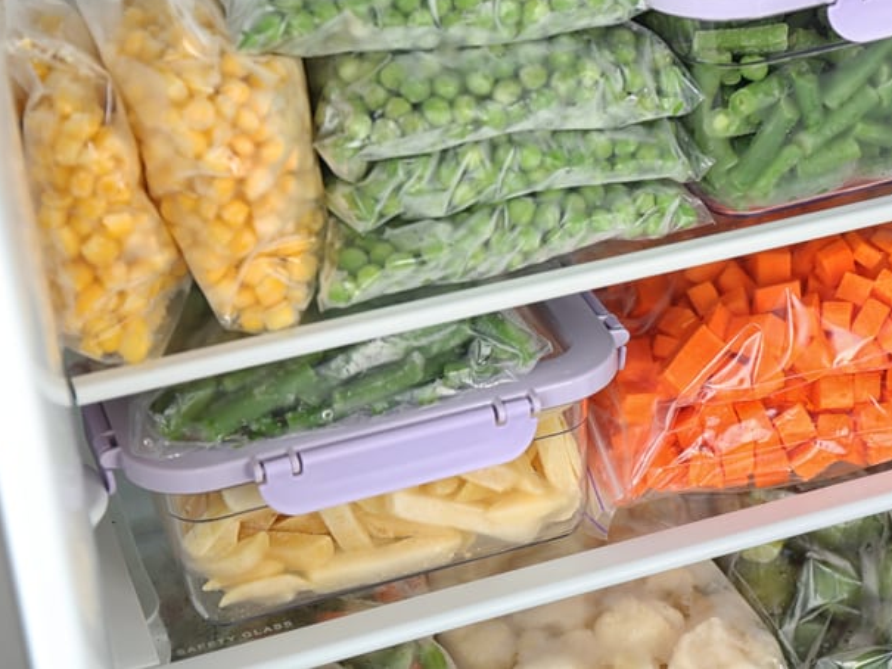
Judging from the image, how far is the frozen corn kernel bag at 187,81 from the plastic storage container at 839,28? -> around 0.212 m
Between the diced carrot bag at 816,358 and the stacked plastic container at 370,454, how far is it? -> around 0.171 m
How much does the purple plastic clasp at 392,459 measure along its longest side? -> around 0.094 m
